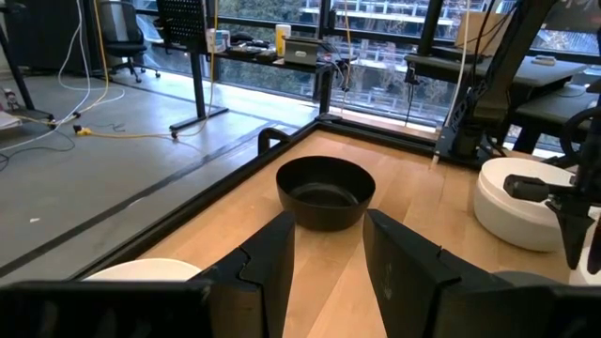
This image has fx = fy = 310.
Input: Euclidean distance, fingertips → the black bowl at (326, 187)? Give it in cm.
Output: The black bowl lies roughly 44.9 centimetres from the fingertips.
